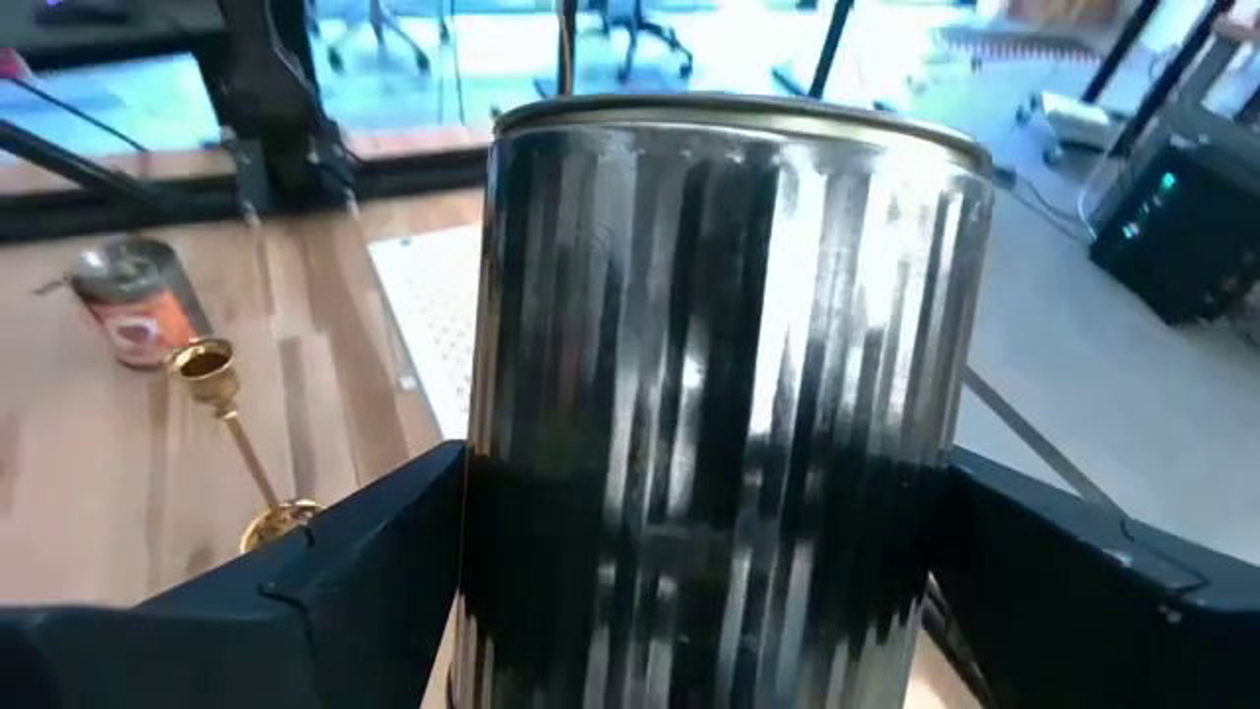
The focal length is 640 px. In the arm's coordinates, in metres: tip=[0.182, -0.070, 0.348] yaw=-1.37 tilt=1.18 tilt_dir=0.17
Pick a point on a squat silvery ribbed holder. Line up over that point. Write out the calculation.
Squat silvery ribbed holder: at (729, 375)
Where the gripper would land: (704, 462)
Gap right in the picture: about -0.005 m (measured parallel to the ground, though from here the point appears right of the landing spot)
Gap up in the picture: about -0.018 m (measured parallel to the ground, though from here the point appears above the landing spot)
Picture right, in the arm's axes = (cos(yaw), sin(yaw)) = (cos(-1.37), sin(-1.37)) = (0.199, -0.980)
Picture up, in the arm's axes = (-sin(yaw), cos(yaw)) = (0.980, 0.199)
Move = gap right * picture right + gap up * picture up = -0.005 * (0.199, -0.980) + (-0.018) * (0.980, 0.199) = (-0.019, 0.001) m
Target = tip + move = (0.182, -0.070) + (-0.019, 0.001) = (0.163, -0.069) m
Distance to move = sqrt((-0.019)^2 + 0.001^2) = 0.019 m
Lined up before the move (within 0.02 m)? 0.019 < 0.02, so yes
